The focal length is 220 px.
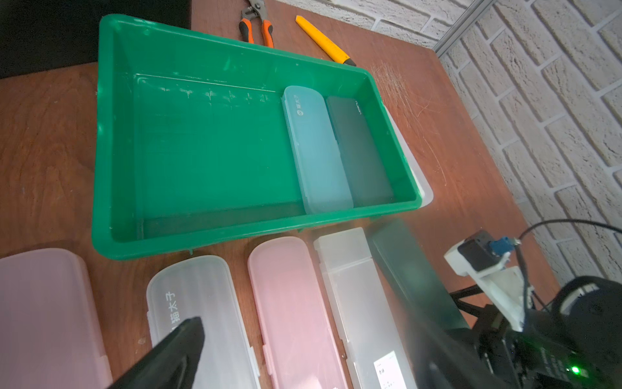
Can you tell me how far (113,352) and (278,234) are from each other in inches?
7.00

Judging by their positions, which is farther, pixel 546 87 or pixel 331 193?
pixel 546 87

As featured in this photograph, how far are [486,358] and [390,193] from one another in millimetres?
214

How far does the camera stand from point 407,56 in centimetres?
63.5

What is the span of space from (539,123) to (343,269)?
65.9 centimetres

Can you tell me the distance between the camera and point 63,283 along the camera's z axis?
0.569ft

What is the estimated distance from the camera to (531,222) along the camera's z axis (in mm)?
596

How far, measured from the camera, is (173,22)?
0.927 ft

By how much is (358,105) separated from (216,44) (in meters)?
0.24

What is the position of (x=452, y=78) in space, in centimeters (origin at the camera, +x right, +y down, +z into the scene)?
(46.3, -35.6, 73.5)

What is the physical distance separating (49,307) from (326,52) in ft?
1.76

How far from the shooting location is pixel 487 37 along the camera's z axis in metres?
0.64

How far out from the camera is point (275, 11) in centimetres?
46.3

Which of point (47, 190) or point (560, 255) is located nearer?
point (47, 190)

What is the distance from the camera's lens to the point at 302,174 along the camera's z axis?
0.981ft

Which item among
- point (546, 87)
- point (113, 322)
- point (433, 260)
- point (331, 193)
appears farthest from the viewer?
point (546, 87)

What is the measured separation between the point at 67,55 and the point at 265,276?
316mm

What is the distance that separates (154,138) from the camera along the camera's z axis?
257mm

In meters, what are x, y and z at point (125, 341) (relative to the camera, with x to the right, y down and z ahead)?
(-0.164, 0.120, 0.185)

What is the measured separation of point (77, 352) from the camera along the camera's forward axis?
0.533ft

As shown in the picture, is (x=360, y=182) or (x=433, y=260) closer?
(x=360, y=182)

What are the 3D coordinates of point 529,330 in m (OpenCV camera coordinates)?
(0.215, 0.125, 0.215)

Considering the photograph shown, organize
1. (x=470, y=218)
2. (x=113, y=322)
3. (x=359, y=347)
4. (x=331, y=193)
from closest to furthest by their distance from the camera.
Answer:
(x=113, y=322) < (x=359, y=347) < (x=331, y=193) < (x=470, y=218)
